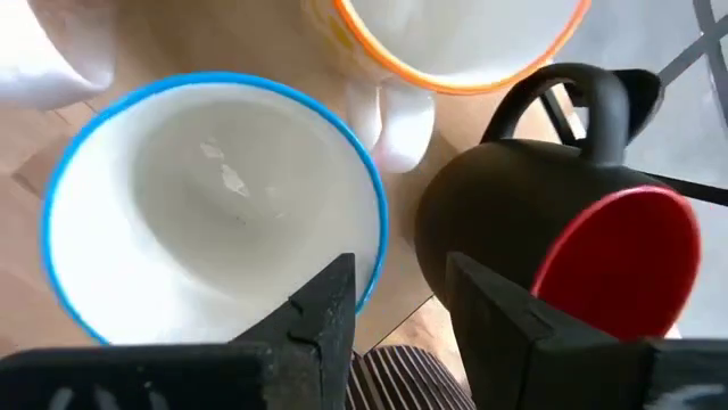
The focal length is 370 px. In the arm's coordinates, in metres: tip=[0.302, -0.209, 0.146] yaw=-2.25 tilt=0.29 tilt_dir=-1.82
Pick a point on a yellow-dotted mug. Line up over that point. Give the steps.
Yellow-dotted mug: at (413, 49)
Where the gripper would land: (339, 195)
Error right in the picture ~ 0.040 m
Error up in the picture ~ 0.080 m
Picture right, in the arm's axes = (cos(yaw), sin(yaw)) = (cos(-2.25), sin(-2.25)) = (-0.628, -0.778)
Picture up, in the arm's axes = (-sin(yaw), cos(yaw)) = (0.778, -0.628)
Move = error right * picture right + error up * picture up = 0.040 * (-0.628, -0.778) + 0.080 * (0.778, -0.628) = (0.037, -0.081) m
Goal = tip + move = (0.302, -0.209) + (0.037, -0.081) = (0.339, -0.290) m
Distance to move = sqrt(0.037**2 + (-0.081)**2) = 0.089 m
Already lined up (within 0.02 m)? 0.089 >= 0.02, so no
